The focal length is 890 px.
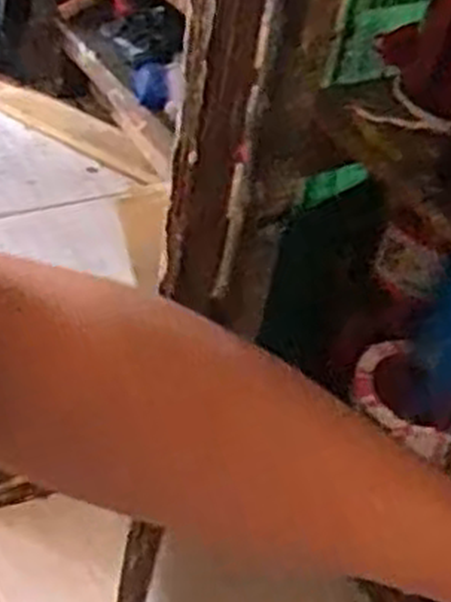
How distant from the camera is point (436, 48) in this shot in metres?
0.713

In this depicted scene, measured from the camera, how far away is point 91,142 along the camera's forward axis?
4.259 feet

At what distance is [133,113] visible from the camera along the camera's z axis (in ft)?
4.001

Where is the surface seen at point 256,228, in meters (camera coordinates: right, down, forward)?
(0.026, -0.061, 0.740)

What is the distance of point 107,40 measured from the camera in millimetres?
1260

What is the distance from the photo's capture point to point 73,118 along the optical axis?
1.308m

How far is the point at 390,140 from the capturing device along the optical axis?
0.678m

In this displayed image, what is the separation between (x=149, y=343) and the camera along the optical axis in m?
0.287

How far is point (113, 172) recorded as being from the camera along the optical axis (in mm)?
1298

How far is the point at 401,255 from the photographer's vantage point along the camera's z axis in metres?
0.755

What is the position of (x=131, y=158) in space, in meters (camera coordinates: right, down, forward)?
(-0.136, -0.207, 1.286)

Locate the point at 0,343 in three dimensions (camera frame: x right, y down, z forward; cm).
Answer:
(-6.7, 1.2, 26.7)

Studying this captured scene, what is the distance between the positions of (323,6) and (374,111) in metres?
0.122
